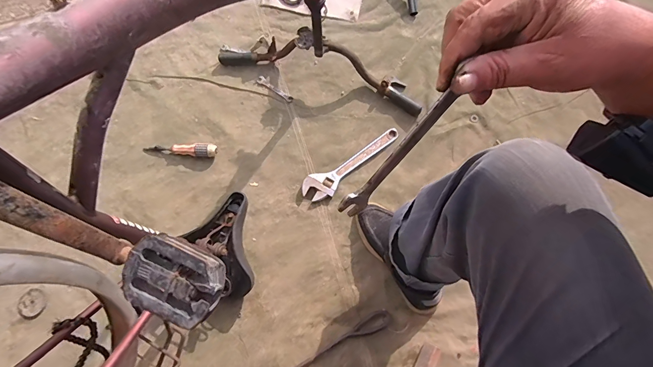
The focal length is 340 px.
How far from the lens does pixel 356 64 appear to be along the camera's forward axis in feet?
2.900

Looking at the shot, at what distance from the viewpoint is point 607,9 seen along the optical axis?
20.8cm

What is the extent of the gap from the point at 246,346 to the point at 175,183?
41.9 centimetres

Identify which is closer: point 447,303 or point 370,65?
point 447,303

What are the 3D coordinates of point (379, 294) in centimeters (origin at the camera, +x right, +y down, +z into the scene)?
(11.8, 25.0, 76.9)

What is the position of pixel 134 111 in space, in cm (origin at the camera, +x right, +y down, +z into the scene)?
(-50.6, -18.9, 90.0)

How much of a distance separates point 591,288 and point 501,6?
0.257m

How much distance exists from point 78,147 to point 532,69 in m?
0.398

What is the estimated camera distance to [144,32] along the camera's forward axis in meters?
0.334

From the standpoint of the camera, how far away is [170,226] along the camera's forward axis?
0.814 m

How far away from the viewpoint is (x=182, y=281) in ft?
1.061

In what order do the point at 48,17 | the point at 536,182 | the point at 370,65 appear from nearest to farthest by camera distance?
the point at 48,17, the point at 536,182, the point at 370,65

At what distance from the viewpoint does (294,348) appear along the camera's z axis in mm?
733

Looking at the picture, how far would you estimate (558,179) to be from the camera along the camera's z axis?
33.2 cm

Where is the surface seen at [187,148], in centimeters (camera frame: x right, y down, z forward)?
(-34.7, -8.7, 85.0)

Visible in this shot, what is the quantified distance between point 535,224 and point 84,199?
0.456 metres

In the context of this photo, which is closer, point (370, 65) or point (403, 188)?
point (403, 188)

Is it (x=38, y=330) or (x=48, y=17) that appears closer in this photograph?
(x=48, y=17)

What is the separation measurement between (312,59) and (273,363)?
773 mm

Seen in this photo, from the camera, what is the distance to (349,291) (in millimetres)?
773

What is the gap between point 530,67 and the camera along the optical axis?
22.0cm

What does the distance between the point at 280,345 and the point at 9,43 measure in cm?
67.7

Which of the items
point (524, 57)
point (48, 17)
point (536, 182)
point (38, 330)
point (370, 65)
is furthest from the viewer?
point (370, 65)
